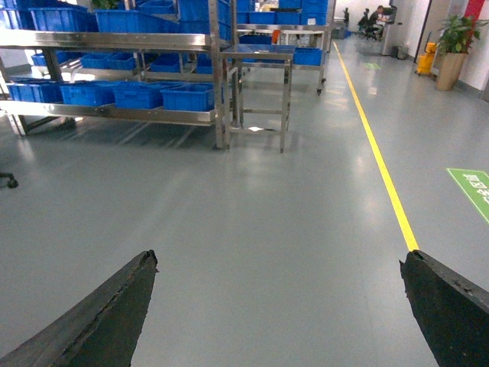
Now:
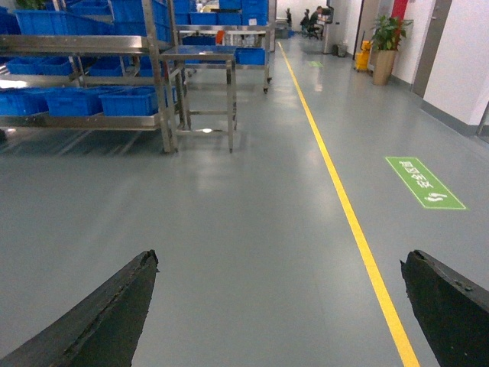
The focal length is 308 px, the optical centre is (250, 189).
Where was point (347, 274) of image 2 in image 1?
[399, 288]
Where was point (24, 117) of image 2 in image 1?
[94, 107]
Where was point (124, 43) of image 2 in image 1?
[189, 40]
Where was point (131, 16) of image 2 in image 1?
[196, 15]
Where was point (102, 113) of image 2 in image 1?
[161, 107]
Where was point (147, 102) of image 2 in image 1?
[205, 98]
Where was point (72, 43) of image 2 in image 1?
[142, 41]
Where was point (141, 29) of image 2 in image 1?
[205, 27]
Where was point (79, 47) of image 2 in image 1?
[146, 44]
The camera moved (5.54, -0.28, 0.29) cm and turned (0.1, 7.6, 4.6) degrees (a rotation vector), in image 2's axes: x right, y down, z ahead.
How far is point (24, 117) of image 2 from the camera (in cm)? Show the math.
Match in image 1: (94, 107)
Lens distortion: small
Without the rotation = (94, 107) rotated by (-0.1, -7.6, -4.6) degrees = (32, 116)
Parallax in x = 32 - 24 = 8 px, too small to triangulate
Estimated depth ≈ 228.9 cm
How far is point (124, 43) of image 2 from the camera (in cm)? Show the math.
Match in image 1: (189, 40)
Lens distortion: small
Without the rotation = (189, 40) rotated by (-0.1, -7.6, -4.6) degrees = (133, 42)
Parallax in x = 133 - 124 = 9 px, too small to triangulate
Estimated depth ≈ 201.4 cm
